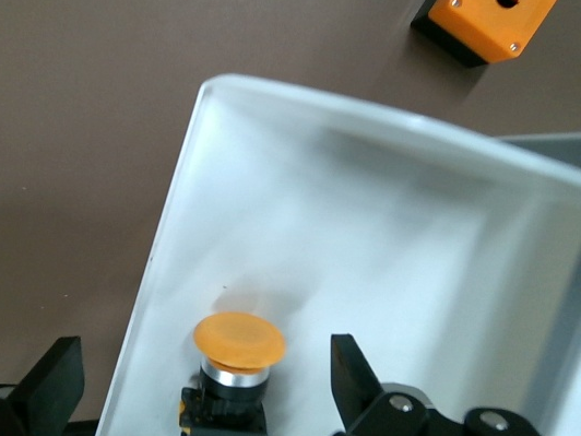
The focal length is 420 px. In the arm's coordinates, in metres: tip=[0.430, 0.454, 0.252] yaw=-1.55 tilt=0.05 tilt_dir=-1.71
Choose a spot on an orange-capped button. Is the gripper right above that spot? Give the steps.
Orange-capped button: at (239, 341)
Going straight down, the gripper lands at: (206, 337)
Gap right in the image ≈ 0.013 m
Gap up in the image ≈ -0.002 m
Image right, in the arm's axes = (cos(yaw), sin(yaw)) = (cos(-1.55), sin(-1.55)) = (0.021, -1.000)
Image up, in the arm's axes = (-sin(yaw), cos(yaw)) = (1.000, 0.021)
Move = gap right * image right + gap up * image up = 0.013 * (0.021, -1.000) + (-0.002) * (1.000, 0.021) = (-0.002, -0.013) m
Goal = tip + move = (0.430, 0.454) + (-0.002, -0.013) = (0.428, 0.441) m
Distance to move = sqrt((-0.002)^2 + (-0.013)^2) = 0.013 m
Lined up (within 0.02 m)? 0.013 < 0.02, so yes
